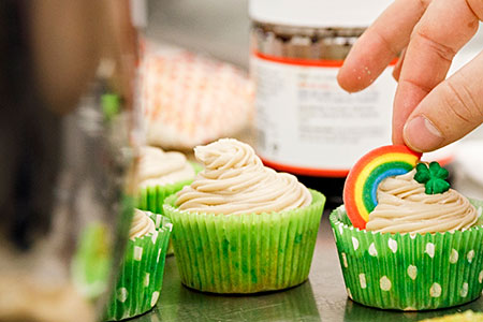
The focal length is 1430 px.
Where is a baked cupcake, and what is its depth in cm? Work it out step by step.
Pixel: (410, 234)
Edges: (350, 172), (474, 298)
Size in pixels = √((474 - 350)² + (298 - 172)²) = 177 px
Actual size ≈ 7.5 cm
Distance = focal length · actual size / size in pixels = 1430 · 7.5 / 177 = 60.6 cm
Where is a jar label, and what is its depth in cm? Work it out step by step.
Pixel: (317, 116)
Edges: (255, 103), (390, 132)
Size in pixels = √((390 - 255)² + (132 - 103)²) = 138 px
Actual size ≈ 7.1 cm
Distance = focal length · actual size / size in pixels = 1430 · 7.1 / 138 = 73.6 cm
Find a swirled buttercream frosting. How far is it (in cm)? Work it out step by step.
Pixel: (239, 184)
Edges: (183, 188), (311, 195)
Size in pixels = √((311 - 183)² + (195 - 188)²) = 128 px
Actual size ≈ 5.7 cm
Distance = focal length · actual size / size in pixels = 1430 · 5.7 / 128 = 63.7 cm
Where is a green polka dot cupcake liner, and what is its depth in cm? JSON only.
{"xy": [414, 264], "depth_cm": 59.6}
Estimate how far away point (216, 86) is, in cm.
88.6
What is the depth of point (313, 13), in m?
0.724
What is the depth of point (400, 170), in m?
0.623
